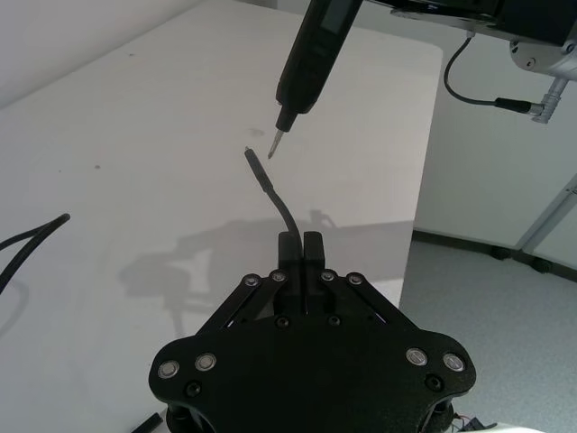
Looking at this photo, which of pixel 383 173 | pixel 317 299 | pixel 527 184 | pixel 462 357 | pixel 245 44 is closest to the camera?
pixel 462 357

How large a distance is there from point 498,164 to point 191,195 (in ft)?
3.307

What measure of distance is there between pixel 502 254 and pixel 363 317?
56.46 inches

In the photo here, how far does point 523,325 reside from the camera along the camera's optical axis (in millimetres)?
1160

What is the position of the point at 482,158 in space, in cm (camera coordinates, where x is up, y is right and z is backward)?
(18.0, 58.7, -105.9)

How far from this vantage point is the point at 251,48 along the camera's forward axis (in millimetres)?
657

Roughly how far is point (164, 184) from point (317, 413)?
0.347 m

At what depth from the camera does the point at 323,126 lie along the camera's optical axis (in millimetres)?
496

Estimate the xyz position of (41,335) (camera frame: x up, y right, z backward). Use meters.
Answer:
(-0.092, -0.193, -0.276)

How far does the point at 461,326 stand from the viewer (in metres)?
1.138

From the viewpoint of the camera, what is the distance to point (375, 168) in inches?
17.42

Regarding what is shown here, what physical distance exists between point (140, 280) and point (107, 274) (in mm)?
30

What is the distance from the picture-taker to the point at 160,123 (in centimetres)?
47.1

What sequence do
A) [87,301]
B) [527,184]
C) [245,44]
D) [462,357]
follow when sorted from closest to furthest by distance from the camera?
[462,357] < [87,301] < [245,44] < [527,184]

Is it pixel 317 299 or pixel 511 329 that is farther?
pixel 511 329

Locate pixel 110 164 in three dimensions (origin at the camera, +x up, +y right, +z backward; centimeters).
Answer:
(6.2, -20.4, -40.7)

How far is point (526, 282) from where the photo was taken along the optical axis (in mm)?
1280

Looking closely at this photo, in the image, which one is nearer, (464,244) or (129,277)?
(129,277)

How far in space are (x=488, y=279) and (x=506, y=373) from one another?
34.2cm

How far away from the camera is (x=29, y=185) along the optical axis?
0.374m

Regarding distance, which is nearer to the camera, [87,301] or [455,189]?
[87,301]

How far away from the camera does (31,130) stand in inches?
17.31

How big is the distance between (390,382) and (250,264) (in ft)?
0.799
